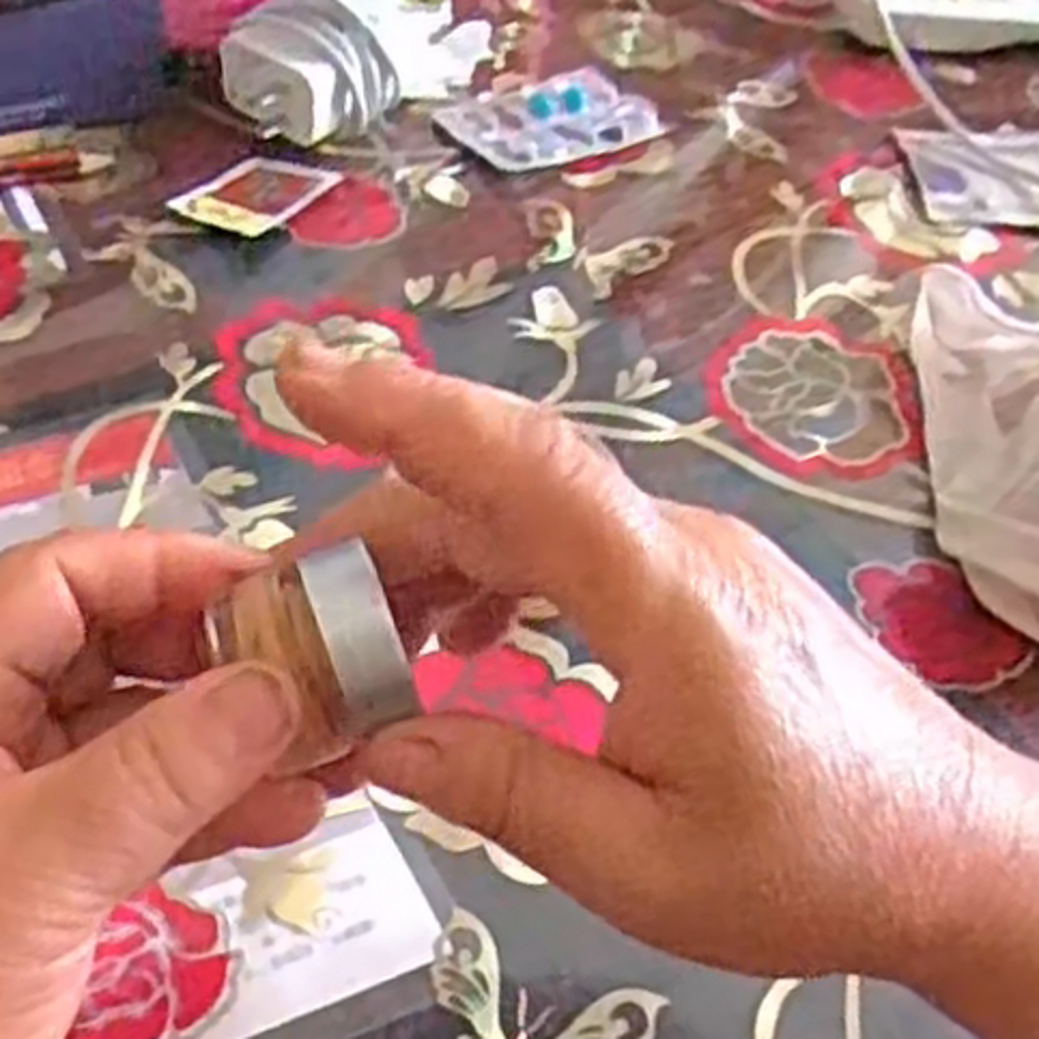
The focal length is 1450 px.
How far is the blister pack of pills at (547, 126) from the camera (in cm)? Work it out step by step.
Endpoints: (458, 147), (645, 98)
Actual size ≈ 7.5 cm
Size in the image = √((645 − 458)² + (147 − 98)²) = 193 px
Distance = focal length × actual size ÷ size in the image = 1450 × 7.5 ÷ 193 = 56.3 cm
